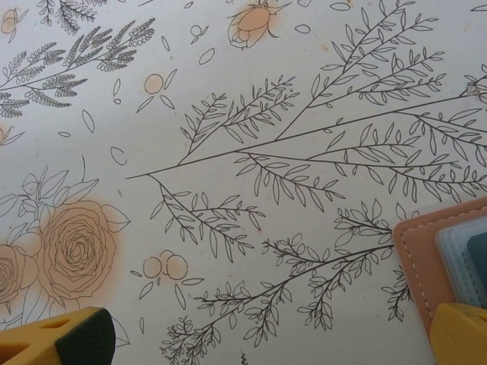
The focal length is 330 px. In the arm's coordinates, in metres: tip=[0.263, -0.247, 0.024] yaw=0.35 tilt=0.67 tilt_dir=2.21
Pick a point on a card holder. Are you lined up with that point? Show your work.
Card holder: at (415, 235)
Going straight down, the gripper lands at: (284, 313)
Gap right in the image ≈ 0.043 m
Gap up in the image ≈ 0.025 m
Image right, in the arm's axes = (cos(yaw), sin(yaw)) = (cos(0.35), sin(0.35)) = (0.939, 0.343)
Image up, in the arm's axes = (-sin(yaw), cos(yaw)) = (-0.343, 0.939)
Move = gap right × image right + gap up × image up = 0.043 × (0.939, 0.343) + 0.025 × (-0.343, 0.939) = (0.032, 0.038) m
Target = tip + move = (0.263, -0.247) + (0.032, 0.038) = (0.295, -0.209) m
Distance to move = √(0.032² + 0.038²) = 0.050 m
Lined up (within 0.02 m)? 0.050 ≥ 0.02, so no
